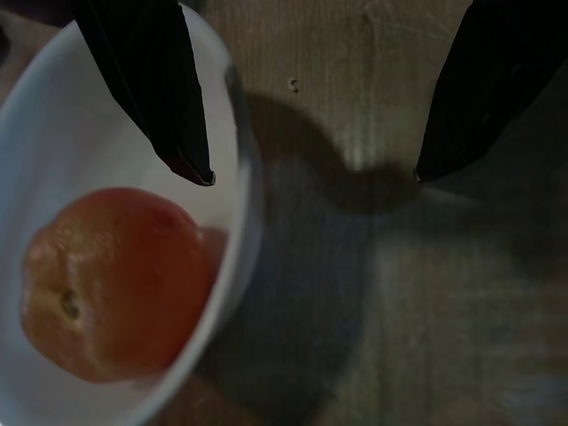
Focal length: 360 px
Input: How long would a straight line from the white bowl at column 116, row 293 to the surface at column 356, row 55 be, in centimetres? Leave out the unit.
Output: 10.8
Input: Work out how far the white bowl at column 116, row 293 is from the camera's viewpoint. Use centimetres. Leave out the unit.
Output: 9.9
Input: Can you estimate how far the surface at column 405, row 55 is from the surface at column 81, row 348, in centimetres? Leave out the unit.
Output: 13.3
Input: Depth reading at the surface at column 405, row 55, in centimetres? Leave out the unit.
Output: 11.8
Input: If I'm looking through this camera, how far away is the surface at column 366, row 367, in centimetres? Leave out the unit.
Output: 10.2
